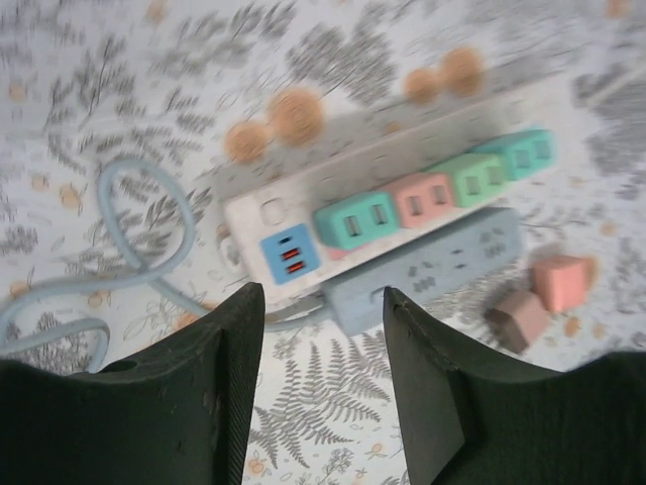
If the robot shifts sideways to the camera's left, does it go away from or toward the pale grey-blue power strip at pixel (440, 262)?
Away from
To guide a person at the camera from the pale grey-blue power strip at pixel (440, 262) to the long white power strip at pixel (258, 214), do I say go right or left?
Left
